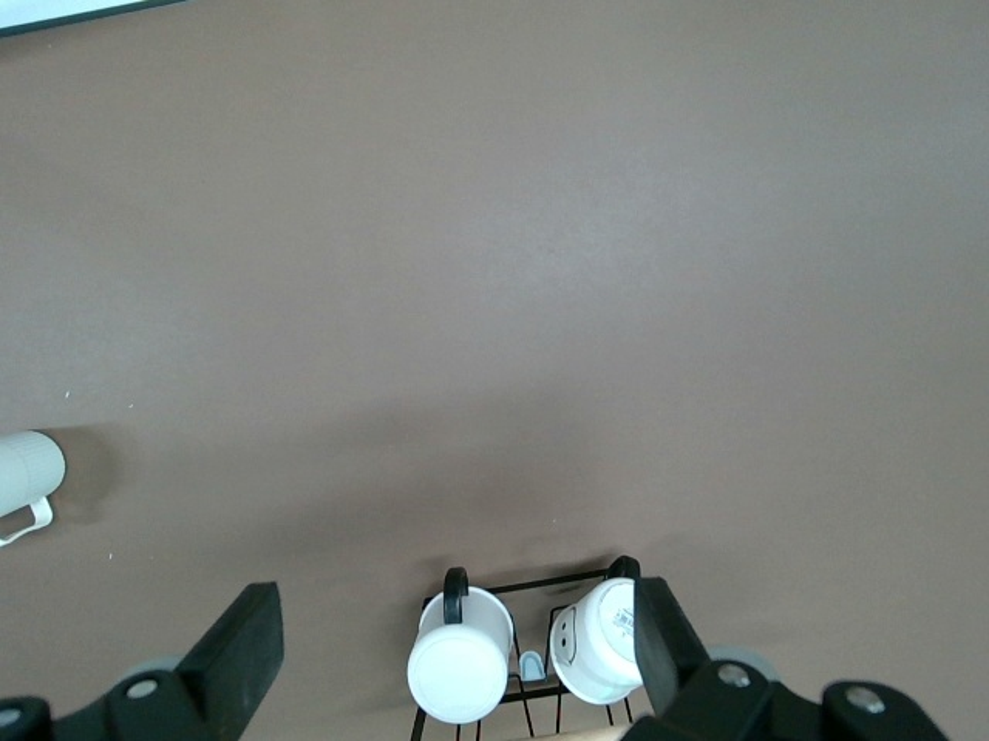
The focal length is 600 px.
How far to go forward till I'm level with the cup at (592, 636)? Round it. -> 32 cm
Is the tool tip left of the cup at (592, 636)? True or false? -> True
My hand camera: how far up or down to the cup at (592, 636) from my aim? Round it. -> 20 cm down
